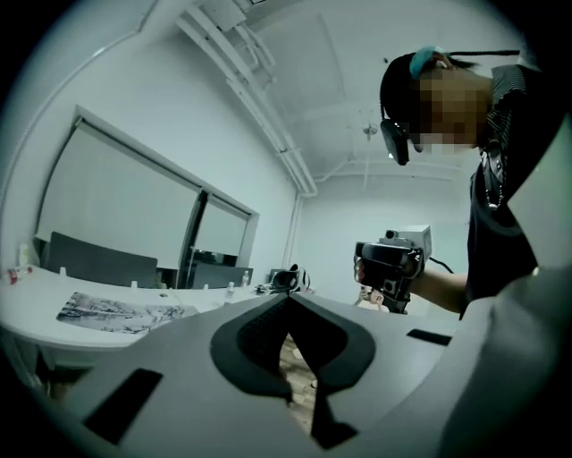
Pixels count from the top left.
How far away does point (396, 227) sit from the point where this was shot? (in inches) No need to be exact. approx. 75 in
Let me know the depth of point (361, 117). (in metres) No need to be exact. approx. 1.26 m
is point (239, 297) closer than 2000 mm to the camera yes
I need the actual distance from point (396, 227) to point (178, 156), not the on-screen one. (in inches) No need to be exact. approx. 115 in
